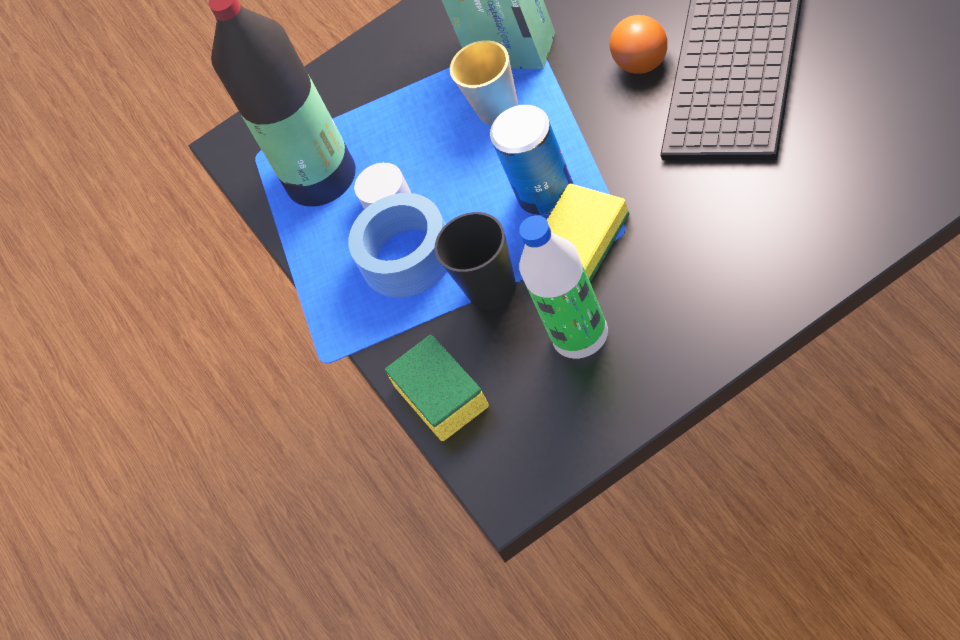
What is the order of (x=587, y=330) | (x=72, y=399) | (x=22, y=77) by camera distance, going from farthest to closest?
(x=22, y=77) > (x=72, y=399) > (x=587, y=330)

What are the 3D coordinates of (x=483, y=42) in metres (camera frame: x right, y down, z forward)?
(0.004, -0.319, 2.294)

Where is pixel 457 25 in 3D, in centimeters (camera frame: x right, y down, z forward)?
(-2.6, -34.3, 232.7)

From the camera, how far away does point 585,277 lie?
204.4 cm

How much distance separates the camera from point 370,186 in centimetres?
228.4

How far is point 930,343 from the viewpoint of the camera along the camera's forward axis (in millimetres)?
2861

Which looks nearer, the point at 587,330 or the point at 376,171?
the point at 587,330

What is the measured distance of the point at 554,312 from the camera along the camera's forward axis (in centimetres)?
204.9

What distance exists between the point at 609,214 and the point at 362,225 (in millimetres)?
280

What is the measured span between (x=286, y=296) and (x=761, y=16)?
118.6 cm

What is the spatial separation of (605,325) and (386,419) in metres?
0.984

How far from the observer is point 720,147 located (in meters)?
2.204

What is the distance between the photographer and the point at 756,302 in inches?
82.49

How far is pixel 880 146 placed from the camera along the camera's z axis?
2.162 meters

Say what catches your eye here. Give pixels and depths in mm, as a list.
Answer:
- bottle [280,104]: 2193 mm

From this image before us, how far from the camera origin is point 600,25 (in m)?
2.373

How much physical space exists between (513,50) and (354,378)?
902 millimetres

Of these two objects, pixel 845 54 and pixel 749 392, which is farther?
pixel 749 392
